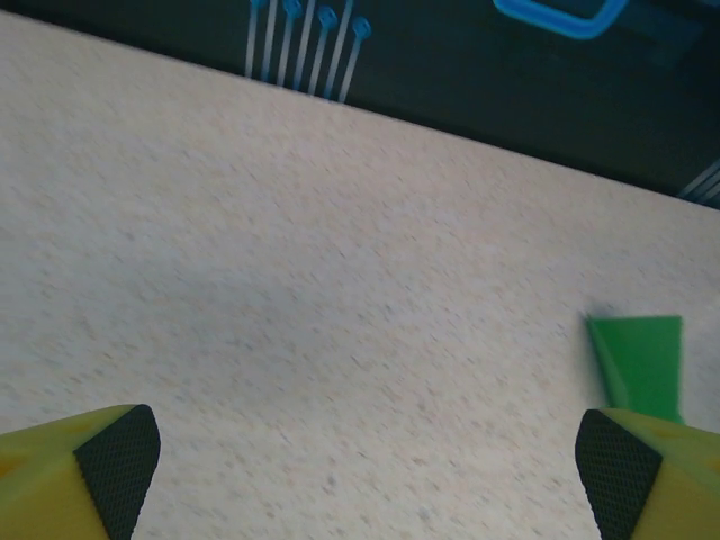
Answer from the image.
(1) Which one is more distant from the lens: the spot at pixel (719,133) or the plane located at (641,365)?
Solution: the spot at pixel (719,133)
